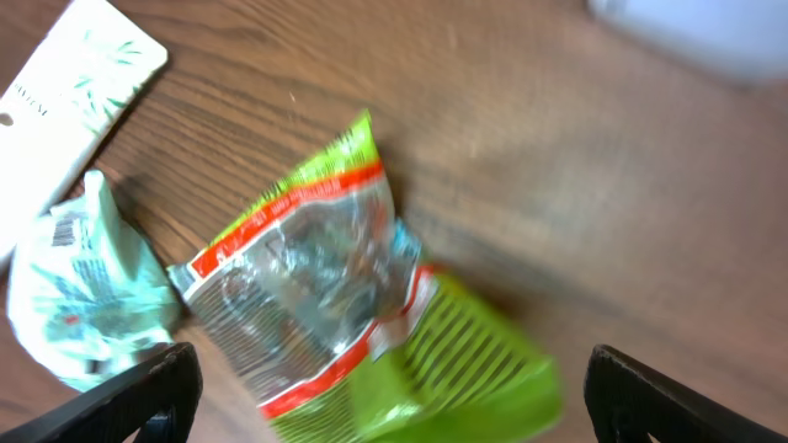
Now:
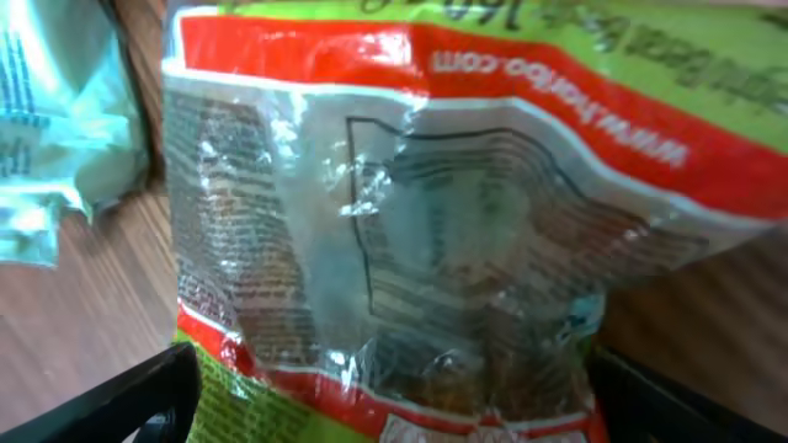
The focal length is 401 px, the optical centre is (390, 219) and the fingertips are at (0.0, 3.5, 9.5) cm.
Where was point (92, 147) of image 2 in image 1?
[151, 308]
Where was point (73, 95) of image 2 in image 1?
[132, 283]
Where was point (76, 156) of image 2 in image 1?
[146, 315]
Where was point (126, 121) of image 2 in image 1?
[165, 288]
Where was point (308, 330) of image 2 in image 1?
[318, 341]
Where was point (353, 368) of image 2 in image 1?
[347, 337]
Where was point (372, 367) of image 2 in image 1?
[352, 327]
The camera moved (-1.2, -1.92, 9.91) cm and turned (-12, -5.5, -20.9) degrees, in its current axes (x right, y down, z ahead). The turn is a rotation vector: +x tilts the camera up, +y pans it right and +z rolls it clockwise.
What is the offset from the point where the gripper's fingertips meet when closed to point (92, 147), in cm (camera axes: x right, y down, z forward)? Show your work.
Same point in image 1: (151, 308)
Lens distortion: small
With the camera's turn undone = (151, 308) rotated by (12, 5.5, 20.9) degrees = (200, 143)
Disparity in x = 200 − 92 = 108 px
Pixels from centre = 200 − 390 = -190 px
Depth = (focal length × move right − pixels from centre × move ahead) ÷ disparity = (401 × (-1.2) − (-190) × 9.91) ÷ 108 = (-481.2 − (-1882.9)) ÷ 108 = 1401.7 ÷ 108 = 13.0 cm
Right of the camera ≈ -9.8 cm
Down from the camera ≈ -2.4 cm
Offset = (right, down, depth) − fingertips = (-9.8, -2.4, 13.0) − (0.0, 3.5, 9.5) = (-9.8, -5.9, 3.5) cm
Between the fingers? no
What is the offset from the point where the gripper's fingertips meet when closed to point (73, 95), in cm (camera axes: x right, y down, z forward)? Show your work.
Same point in image 1: (132, 283)
Lens distortion: small
With the camera's turn undone = (132, 283) rotated by (12, 5.5, 20.9) degrees = (189, 114)
Disparity in x = 189 − 73 = 116 px
Pixels from centre = 189 − 390 = -201 px
Depth = (focal length × move right − pixels from centre × move ahead) ÷ disparity = (401 × (-1.2) − (-201) × 9.91) ÷ 116 = (-481.2 − (-1991.91)) ÷ 116 = 1510.71 ÷ 116 = 13.0 cm
Right of the camera = (x − centre x) × depth ÷ focal length = (73 − 390) × 13.0 ÷ 401 = -10.3 cm
Down from the camera = (y − centre y) × depth ÷ focal length = (95 − 219) × 13.0 ÷ 401 = -4.0 cm
Offset = (right, down, depth) − fingertips = (-10.3, -4.0, 13.0) − (0.0, 3.5, 9.5) = (-10.3, -7.5, 3.5) cm
Between the fingers? no
